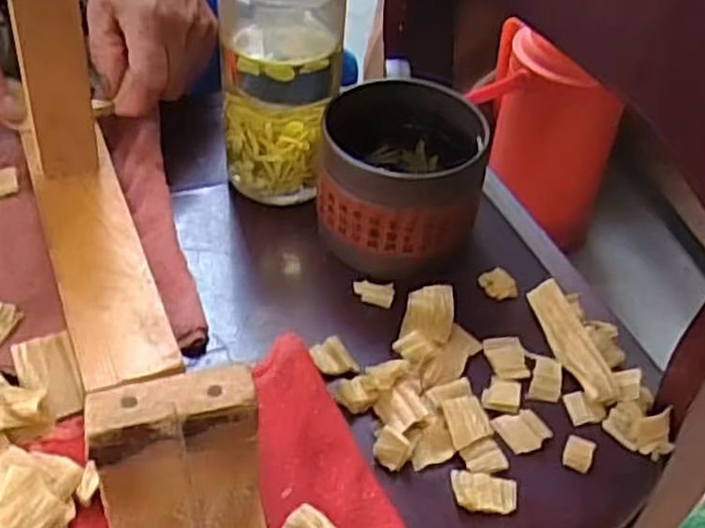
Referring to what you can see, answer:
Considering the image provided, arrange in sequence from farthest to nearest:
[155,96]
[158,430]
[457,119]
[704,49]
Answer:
[155,96] > [457,119] > [704,49] > [158,430]

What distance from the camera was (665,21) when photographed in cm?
36.5

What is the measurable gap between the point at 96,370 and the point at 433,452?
163mm

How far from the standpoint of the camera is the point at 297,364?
0.36 metres

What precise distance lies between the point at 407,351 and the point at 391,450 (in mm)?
56

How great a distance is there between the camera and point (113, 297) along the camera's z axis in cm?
39.1

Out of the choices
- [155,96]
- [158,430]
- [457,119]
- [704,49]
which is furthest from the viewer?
[155,96]

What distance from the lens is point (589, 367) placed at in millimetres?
393

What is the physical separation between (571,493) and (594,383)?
6.2 cm

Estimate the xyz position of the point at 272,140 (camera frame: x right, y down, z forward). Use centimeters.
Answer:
(-4.8, -7.4, 45.5)

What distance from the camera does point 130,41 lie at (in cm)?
47.7

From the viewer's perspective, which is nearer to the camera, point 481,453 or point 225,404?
point 225,404

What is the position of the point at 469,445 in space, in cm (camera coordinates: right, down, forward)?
(5.6, 8.8, 36.2)

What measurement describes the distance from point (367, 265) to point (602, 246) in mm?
737

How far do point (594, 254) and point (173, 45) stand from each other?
30.53 inches

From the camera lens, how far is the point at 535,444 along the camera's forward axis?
366 mm

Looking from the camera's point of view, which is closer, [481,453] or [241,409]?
[241,409]

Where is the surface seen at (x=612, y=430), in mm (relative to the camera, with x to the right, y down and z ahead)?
(131, 84, 376)

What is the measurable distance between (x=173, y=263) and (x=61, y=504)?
0.495 feet

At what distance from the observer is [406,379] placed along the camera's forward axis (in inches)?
15.08

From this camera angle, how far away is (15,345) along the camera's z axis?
381 mm

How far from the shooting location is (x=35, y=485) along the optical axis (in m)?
0.32

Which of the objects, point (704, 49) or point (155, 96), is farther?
point (155, 96)
